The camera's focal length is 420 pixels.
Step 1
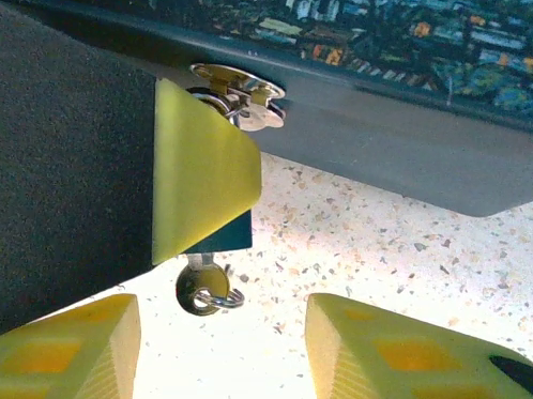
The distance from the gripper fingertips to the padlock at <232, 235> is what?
0.020 metres
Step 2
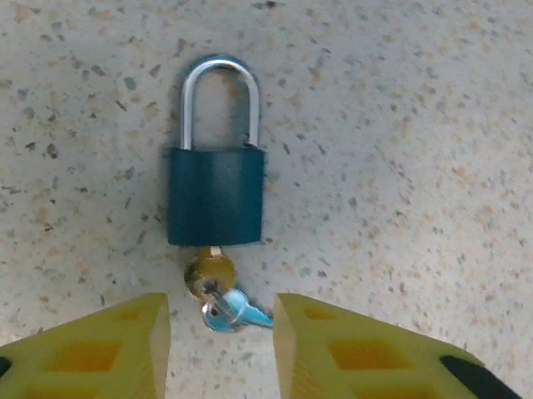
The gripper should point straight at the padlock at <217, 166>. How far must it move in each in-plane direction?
0.001 metres left, 0.025 metres up
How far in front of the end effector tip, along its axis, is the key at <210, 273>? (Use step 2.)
0.019 metres
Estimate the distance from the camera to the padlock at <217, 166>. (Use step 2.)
0.102 metres
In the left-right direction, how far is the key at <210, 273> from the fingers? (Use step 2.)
0.003 metres left
